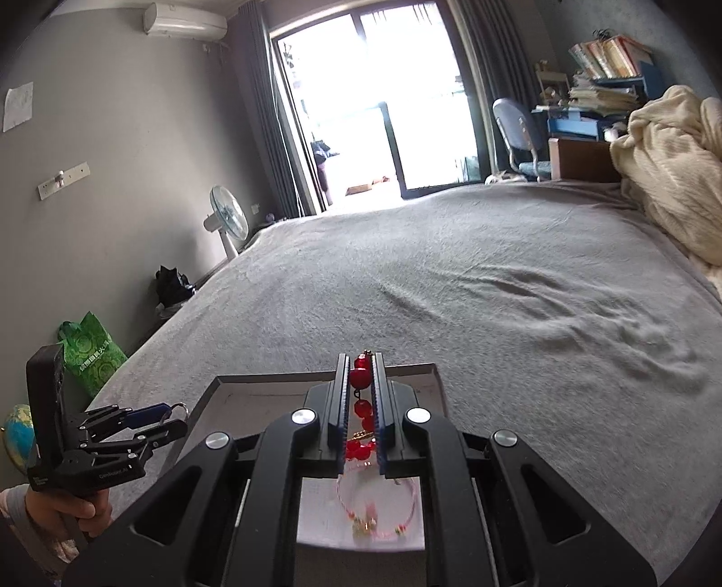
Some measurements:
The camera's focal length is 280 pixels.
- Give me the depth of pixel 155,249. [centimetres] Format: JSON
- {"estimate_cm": 134.6}
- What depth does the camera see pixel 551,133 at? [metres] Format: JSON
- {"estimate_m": 1.191}
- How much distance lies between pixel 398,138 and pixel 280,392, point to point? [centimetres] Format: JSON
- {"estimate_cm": 259.2}
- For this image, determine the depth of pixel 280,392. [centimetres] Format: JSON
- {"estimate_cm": 33.4}
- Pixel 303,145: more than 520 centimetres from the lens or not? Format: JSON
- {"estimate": false}
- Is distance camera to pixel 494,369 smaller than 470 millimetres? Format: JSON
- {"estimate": true}
